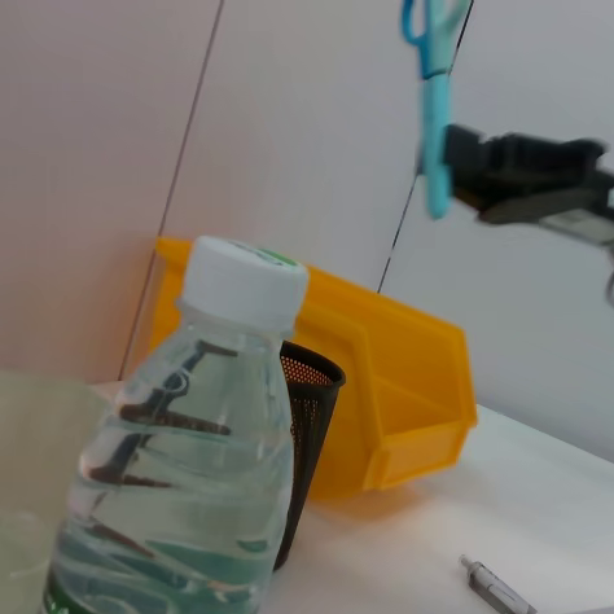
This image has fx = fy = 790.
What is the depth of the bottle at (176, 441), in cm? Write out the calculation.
Physical span ≈ 5.3 cm
Edges: (103, 421), (291, 474)
Span in pixels = √((291 - 103)² + (474 - 421)²) = 195 px
Distance = focal length × physical span / span in pixels = 790 × 5.3 / 195 = 21.5 cm
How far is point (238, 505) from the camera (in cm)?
21.0
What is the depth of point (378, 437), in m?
0.463
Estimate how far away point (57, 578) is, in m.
0.204
